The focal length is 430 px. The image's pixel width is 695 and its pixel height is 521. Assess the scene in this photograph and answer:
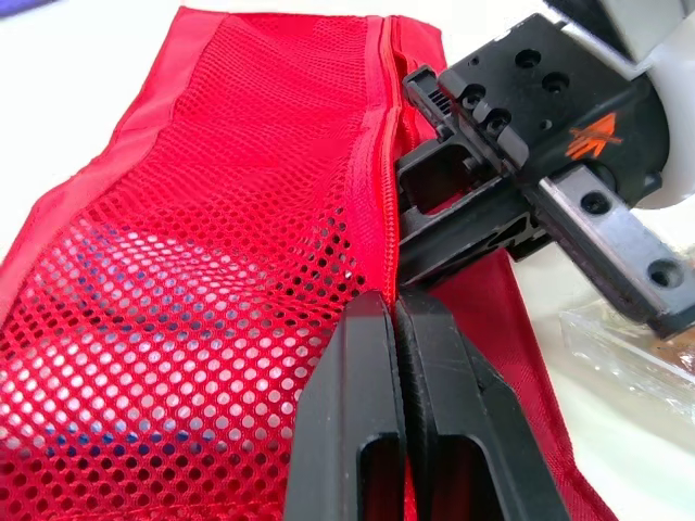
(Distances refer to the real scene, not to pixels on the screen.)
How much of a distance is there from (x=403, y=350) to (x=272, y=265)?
67 mm

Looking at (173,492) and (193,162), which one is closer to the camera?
(173,492)

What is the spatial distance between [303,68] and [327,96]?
28 millimetres

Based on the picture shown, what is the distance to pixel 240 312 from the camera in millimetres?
118

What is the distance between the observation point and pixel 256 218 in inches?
5.81

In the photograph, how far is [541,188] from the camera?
0.096 meters

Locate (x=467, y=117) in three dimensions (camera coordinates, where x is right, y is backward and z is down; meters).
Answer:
(0.031, -0.112, -0.038)

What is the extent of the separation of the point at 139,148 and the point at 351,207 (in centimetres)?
11.5

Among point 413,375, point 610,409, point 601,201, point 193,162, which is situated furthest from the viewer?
point 193,162

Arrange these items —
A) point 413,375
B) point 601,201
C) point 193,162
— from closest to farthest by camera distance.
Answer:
1. point 413,375
2. point 601,201
3. point 193,162

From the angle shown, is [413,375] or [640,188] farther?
[640,188]

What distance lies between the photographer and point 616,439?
0.122 meters

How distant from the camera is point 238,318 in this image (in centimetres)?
11.6

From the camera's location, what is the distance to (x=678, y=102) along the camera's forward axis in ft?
0.305

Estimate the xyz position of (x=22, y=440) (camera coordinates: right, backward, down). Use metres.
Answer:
(-0.081, -0.105, 0.044)

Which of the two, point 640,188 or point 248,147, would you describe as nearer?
point 640,188

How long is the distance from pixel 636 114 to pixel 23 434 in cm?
16.4

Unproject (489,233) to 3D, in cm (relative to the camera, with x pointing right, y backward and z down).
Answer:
(3.6, -11.0, -0.7)

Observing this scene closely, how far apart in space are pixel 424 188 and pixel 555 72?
0.155 feet

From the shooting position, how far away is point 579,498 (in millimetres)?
112

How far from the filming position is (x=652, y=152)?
10.1 cm

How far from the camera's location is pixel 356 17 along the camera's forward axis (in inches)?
10.06

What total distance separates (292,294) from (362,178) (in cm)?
4.0
